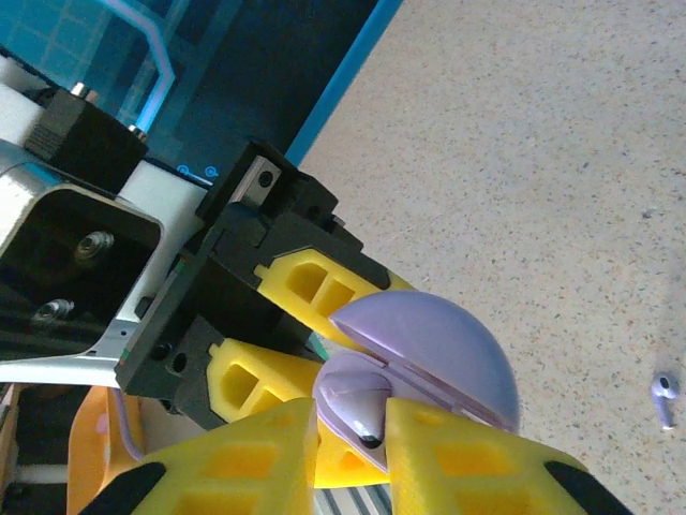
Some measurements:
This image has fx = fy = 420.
(1) In this view, are the fingertips located to the right of the whitish earbud at column 666, row 386?
Solution: no
(2) What depth direction, closer to the camera or farther from it, takes the pale earbud at column 356, row 394 to the whitish earbud at column 666, row 386?
Solution: farther
(3) Pretend the robot grabs the pale earbud at column 356, row 394 and brings it to the whitish earbud at column 666, row 386. Does the gripper carry it left or right in the frame?
Solution: right
